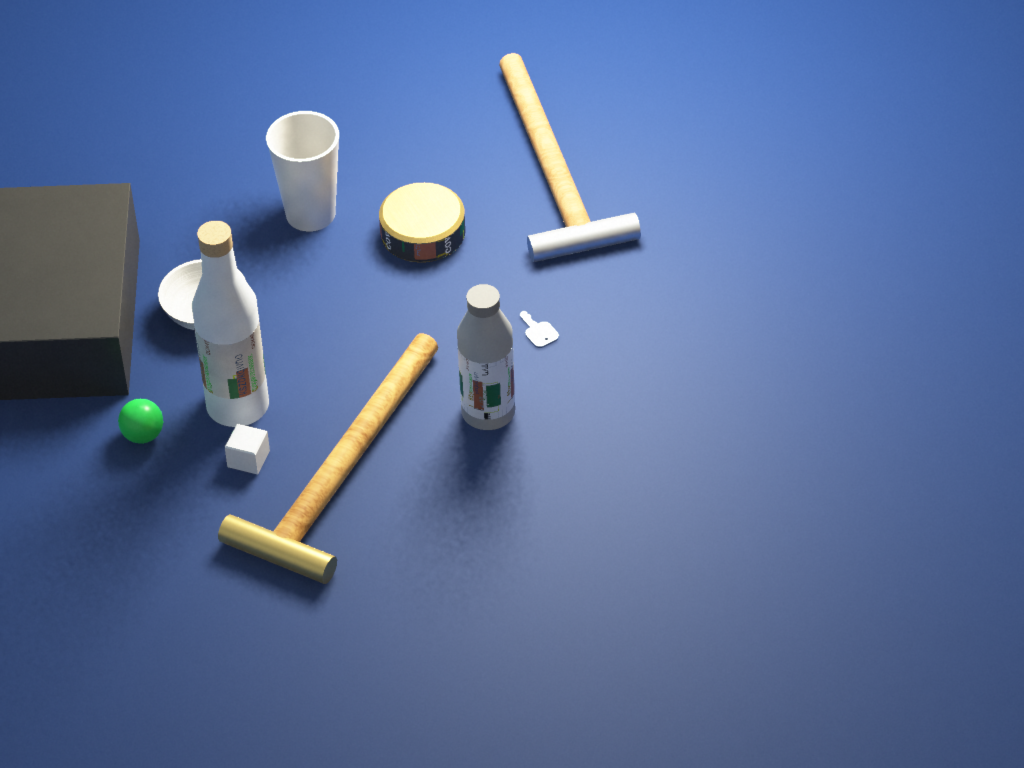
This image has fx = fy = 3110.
(1) Tell me the distance between the cup at pixel (306, 167) and the can at pixel (422, 222). Use metres.
Solution: ~0.13 m
(2) Depth reading at the hammer at pixel (329, 477)? Use metres.
Solution: ~2.87 m
(3) i need the depth for the bottle at pixel (228, 333)
Use metres.
Solution: ~2.85 m
